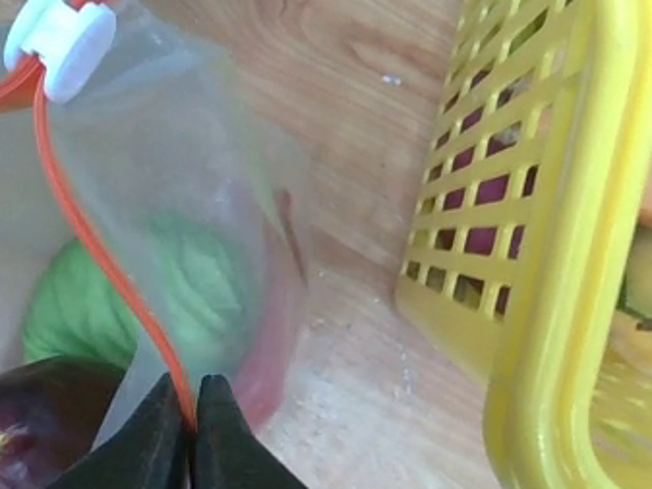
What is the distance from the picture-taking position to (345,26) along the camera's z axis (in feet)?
1.217

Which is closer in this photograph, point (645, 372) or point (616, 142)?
point (616, 142)

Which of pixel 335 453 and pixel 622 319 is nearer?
pixel 622 319

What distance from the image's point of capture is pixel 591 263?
0.423 feet

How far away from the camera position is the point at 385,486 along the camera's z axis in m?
0.368

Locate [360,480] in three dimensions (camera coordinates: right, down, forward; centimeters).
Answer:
(1.7, 11.5, 36.6)

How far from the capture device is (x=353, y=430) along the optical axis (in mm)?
366

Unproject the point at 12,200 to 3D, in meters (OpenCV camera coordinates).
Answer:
(-0.147, -0.021, 0.341)

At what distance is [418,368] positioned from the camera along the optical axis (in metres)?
0.372

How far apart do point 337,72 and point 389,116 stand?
1.29 inches

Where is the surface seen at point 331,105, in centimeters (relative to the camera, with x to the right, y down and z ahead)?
(0.2, -6.6, 36.9)

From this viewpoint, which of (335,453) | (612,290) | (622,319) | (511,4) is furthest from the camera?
(335,453)

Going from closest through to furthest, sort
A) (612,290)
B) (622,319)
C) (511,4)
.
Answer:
(612,290)
(511,4)
(622,319)

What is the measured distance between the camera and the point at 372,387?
36.8cm

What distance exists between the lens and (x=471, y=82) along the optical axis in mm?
306

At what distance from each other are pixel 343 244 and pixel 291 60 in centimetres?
9.1

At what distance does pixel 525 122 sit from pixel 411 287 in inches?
5.01

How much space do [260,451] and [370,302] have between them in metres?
0.270

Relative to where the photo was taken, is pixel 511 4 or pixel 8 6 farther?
pixel 8 6

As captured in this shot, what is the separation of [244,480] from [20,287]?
0.288 metres

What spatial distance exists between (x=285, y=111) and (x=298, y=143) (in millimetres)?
17

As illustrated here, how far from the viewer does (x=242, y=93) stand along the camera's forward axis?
1.187 ft

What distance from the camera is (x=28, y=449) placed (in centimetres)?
19.7
